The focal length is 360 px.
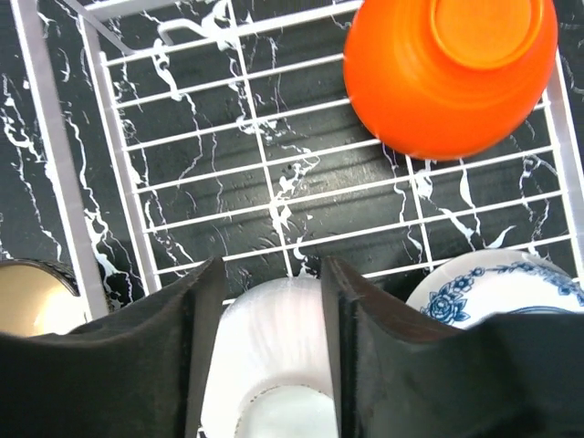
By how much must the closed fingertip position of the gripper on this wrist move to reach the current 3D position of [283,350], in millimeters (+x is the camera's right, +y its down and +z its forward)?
(4, 41, 12)

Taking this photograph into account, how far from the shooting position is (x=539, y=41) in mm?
166

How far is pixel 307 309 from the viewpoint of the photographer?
170 millimetres

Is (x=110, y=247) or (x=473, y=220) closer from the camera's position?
(x=473, y=220)

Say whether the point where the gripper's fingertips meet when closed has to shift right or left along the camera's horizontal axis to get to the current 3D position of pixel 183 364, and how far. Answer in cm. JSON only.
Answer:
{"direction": "left", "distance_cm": 1.9}

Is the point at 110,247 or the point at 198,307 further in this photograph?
the point at 110,247

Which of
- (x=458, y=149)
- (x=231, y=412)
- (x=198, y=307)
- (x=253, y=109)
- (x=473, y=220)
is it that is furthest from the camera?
(x=253, y=109)

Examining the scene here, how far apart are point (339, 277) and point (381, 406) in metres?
0.050

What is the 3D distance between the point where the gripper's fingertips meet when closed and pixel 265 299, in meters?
0.037

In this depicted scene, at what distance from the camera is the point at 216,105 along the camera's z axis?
0.275 metres

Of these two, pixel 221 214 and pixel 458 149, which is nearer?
pixel 458 149

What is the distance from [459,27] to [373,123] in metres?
0.065

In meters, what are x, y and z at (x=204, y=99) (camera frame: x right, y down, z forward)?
(-0.068, -0.095, 0.276)

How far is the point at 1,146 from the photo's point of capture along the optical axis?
0.995ft

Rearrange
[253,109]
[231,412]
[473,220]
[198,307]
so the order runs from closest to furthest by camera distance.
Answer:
[198,307], [231,412], [473,220], [253,109]

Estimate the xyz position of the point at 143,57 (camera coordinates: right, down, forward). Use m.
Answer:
(-0.118, -0.130, 0.282)

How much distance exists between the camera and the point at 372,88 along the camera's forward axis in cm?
19.0

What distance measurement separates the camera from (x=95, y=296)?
16.6cm

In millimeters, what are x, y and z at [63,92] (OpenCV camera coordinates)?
(-190, -107, 294)

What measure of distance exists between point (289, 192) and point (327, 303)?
140mm

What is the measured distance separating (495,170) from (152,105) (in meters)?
0.260

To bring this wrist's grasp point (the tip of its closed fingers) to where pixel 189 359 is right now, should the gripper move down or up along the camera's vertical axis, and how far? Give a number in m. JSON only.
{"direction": "down", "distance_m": 0.019}

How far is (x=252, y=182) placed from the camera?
27.2 cm

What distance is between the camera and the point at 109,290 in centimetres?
29.1

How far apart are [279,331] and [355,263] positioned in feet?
0.367

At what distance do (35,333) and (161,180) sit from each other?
155 mm

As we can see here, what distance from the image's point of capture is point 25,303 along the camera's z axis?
267mm
